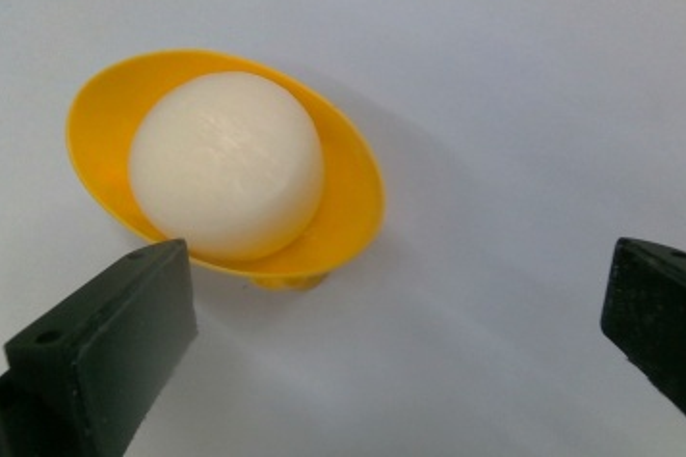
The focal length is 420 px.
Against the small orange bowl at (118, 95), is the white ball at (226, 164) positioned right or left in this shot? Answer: right
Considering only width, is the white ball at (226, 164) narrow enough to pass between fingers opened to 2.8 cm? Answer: No.
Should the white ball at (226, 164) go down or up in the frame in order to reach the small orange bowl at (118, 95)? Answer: up
